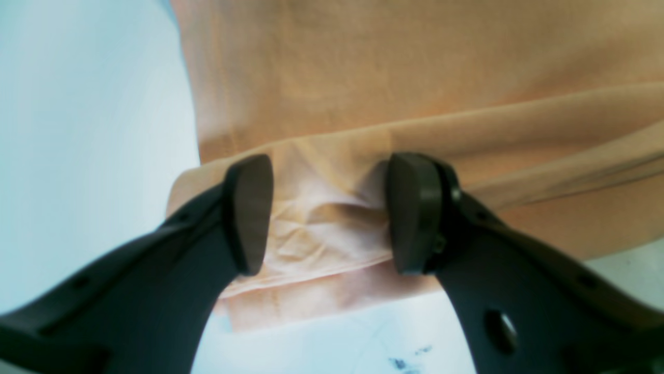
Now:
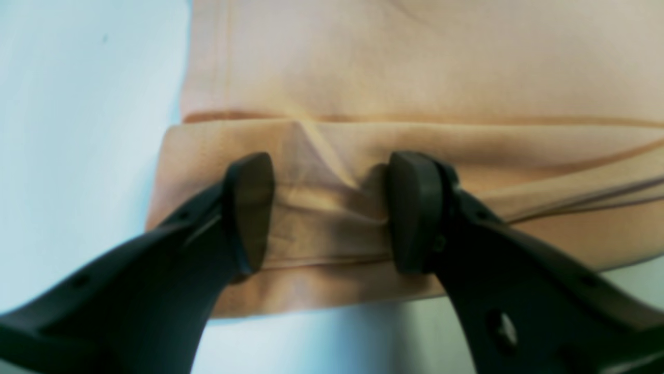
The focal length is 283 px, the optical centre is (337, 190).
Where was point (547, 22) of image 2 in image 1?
out of view
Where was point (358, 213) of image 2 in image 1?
moved
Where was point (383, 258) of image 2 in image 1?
moved
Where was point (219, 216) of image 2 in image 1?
on the gripper
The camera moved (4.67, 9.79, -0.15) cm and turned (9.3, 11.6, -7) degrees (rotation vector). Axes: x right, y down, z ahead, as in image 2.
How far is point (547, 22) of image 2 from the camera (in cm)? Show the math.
Match in image 1: out of view, so can't triangulate
Estimated depth: about 12.8 cm
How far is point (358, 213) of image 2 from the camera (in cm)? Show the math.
Match in image 1: it moved, so can't triangulate
Estimated depth: about 11.0 cm
